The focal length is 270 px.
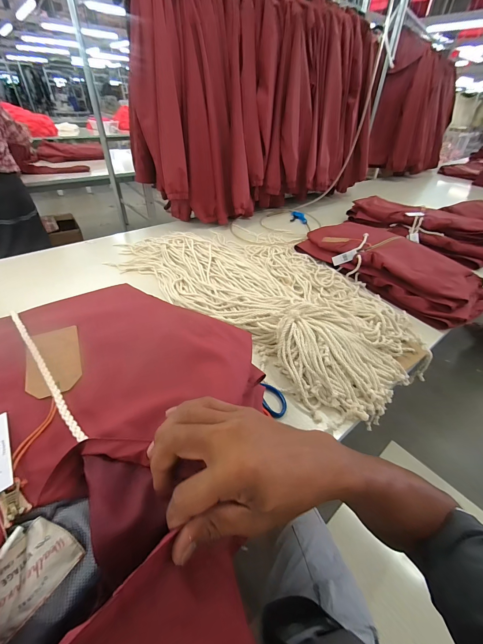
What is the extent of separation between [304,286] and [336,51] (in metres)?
1.209

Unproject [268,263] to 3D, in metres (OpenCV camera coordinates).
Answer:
(0.100, -0.215, 0.992)

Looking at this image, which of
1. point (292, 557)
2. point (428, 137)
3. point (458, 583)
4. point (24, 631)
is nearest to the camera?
point (24, 631)

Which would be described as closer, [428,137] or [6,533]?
[6,533]

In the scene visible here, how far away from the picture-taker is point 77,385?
316 millimetres

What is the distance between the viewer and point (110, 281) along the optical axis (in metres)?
0.915

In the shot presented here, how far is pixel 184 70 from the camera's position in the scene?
97.3cm

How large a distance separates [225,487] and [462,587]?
22.7 centimetres

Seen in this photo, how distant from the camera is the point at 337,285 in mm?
876

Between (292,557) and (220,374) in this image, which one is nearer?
(220,374)

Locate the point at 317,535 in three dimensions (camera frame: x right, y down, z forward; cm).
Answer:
(15.6, 43.9, 55.7)

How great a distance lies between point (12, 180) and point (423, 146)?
9.304 ft

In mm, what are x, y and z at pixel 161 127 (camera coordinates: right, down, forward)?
(-301, -730, 1014)

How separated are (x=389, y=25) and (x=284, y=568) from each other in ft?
8.702

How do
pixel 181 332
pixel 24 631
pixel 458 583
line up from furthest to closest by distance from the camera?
pixel 181 332, pixel 458 583, pixel 24 631

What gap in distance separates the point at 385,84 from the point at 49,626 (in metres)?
2.668

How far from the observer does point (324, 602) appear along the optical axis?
0.453m

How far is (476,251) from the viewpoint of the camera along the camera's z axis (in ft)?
3.482

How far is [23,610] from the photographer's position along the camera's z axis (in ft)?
0.637

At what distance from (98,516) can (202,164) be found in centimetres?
121.4

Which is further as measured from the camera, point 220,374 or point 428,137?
point 428,137

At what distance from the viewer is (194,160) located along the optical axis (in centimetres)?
111.3

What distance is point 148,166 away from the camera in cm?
117.7
